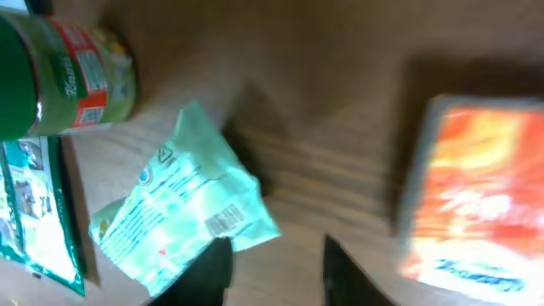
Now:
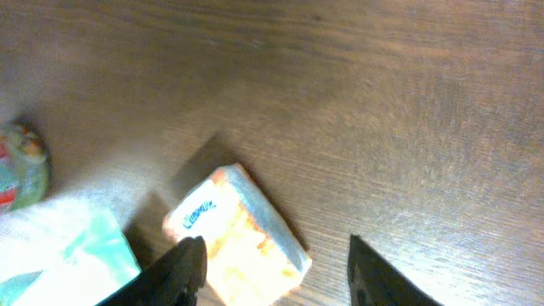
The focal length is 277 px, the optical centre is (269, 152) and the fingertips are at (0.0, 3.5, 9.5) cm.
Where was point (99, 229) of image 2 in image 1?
[190, 120]
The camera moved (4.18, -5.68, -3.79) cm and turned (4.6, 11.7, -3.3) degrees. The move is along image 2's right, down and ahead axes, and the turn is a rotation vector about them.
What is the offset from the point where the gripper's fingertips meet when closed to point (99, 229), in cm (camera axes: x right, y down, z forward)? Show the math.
In image 1: (190, 120)
Lens distortion: small
With the camera's turn undone = (190, 120) rotated by (-4.6, -11.7, 3.3) degrees = (126, 134)
Shift in y = 134 - 229 = -95 px
Pixels from centre = 134 - 152 = -18 px
Depth = (focal length * move down - pixels from centre * move ahead) / shift = (277 * (-5.68) - (-18) * (-3.79)) / (-95) = (-1573.36 - 68.22) / (-95) = -1641.58 / (-95) = 17.3 cm
Right of the camera: about -10.8 cm
Down from the camera: about 4.9 cm
From the fingertips = (right, down, depth) - fingertips = (-10.8, 4.9, 17.3) - (0.0, 3.5, 9.5) = (-10.8, 1.4, 7.8) cm
Between the fingers? no
